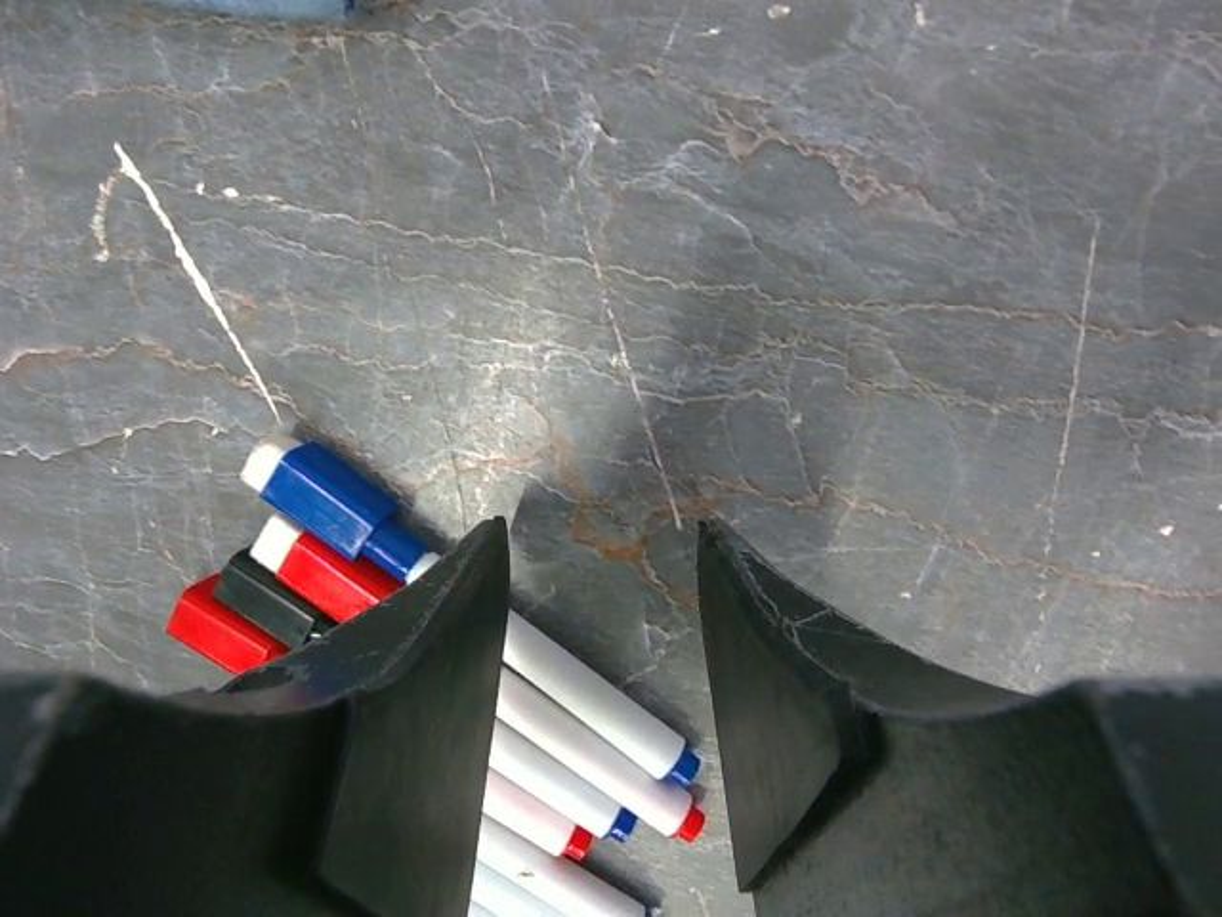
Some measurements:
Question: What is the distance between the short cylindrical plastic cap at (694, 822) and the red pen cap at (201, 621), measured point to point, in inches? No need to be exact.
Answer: 5 inches

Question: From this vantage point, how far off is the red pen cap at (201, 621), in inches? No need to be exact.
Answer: 6 inches

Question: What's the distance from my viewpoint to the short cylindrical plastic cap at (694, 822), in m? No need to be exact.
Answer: 0.16 meters

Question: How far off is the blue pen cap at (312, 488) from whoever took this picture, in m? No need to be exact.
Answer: 0.15 meters

